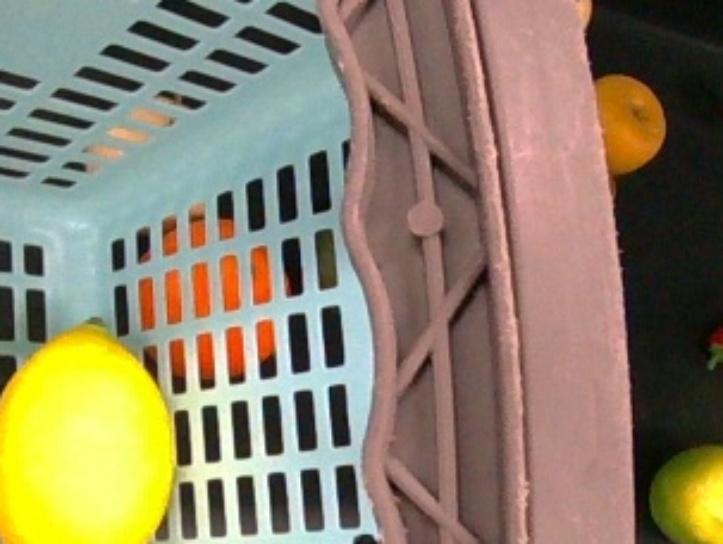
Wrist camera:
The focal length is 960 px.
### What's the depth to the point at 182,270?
13.8 inches

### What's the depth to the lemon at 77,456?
12.1 inches

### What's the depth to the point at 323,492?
11.8 inches

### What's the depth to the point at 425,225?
3.4 inches

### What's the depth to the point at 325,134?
11.8 inches

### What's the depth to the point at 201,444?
13.3 inches

